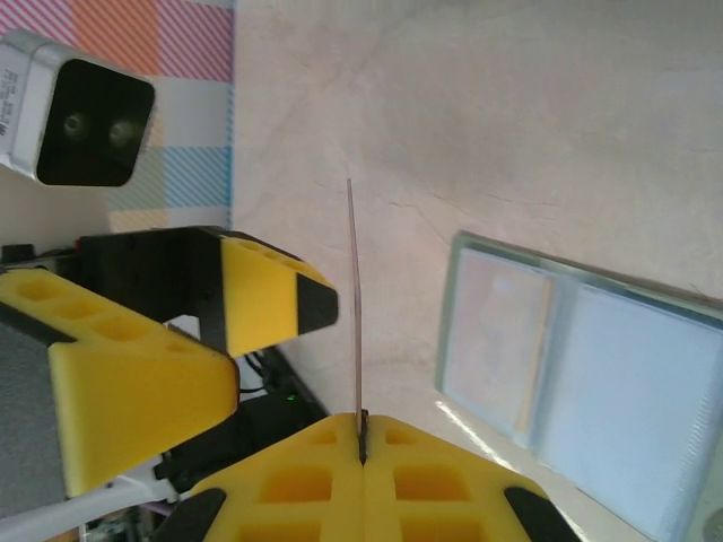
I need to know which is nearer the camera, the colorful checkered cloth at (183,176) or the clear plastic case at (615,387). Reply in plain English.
Between the clear plastic case at (615,387) and the colorful checkered cloth at (183,176), the nearer to the camera turns out to be the clear plastic case.

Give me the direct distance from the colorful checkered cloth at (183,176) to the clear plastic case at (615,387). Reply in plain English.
A straight line from the colorful checkered cloth at (183,176) to the clear plastic case at (615,387) would be 58 centimeters long.

